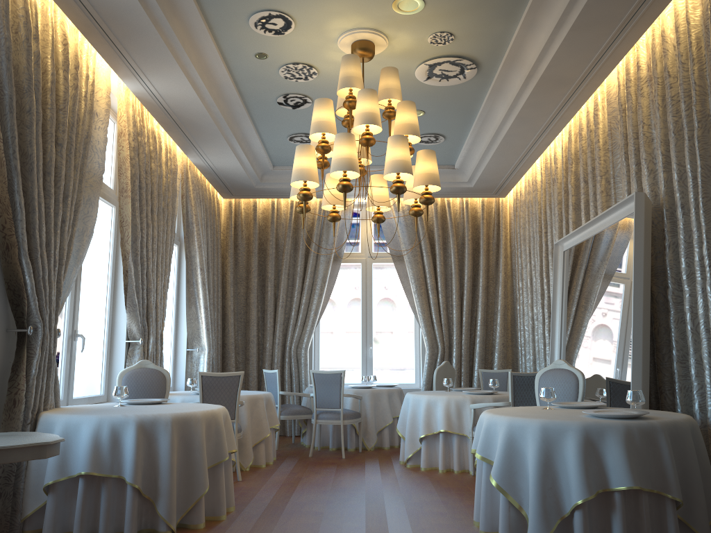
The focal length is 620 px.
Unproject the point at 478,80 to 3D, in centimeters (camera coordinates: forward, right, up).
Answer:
(687, 138, 208)

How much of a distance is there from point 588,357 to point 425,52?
349 centimetres

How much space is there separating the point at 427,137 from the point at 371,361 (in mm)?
4188

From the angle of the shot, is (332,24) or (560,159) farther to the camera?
(560,159)

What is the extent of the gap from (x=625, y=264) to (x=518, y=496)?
96.3 inches

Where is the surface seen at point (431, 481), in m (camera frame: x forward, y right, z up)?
(6.30, 0.78, -2.20)

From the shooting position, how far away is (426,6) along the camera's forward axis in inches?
215

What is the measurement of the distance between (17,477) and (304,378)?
6.02 m

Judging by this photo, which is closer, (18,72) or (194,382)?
(18,72)

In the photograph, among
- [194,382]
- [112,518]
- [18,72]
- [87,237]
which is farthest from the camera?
[194,382]

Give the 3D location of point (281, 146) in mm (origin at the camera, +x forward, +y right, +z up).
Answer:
(8962, -1076, 1753)

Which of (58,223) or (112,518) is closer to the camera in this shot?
(112,518)

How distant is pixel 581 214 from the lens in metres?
7.13

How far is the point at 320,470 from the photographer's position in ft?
22.7

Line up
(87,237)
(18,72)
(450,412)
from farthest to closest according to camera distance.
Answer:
1. (450,412)
2. (87,237)
3. (18,72)

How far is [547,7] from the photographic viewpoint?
537cm

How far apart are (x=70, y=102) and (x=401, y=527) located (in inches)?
177

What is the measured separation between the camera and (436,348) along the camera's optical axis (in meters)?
10.3

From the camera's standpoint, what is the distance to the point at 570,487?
12.6ft

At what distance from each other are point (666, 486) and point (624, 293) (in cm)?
205

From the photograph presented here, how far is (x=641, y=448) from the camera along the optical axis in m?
3.81

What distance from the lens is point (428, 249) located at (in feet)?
34.9

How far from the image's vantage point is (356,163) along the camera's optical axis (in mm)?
5182
